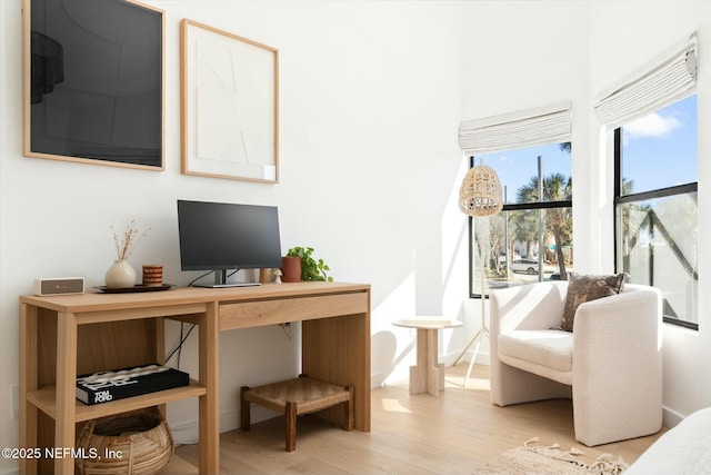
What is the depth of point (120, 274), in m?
2.20
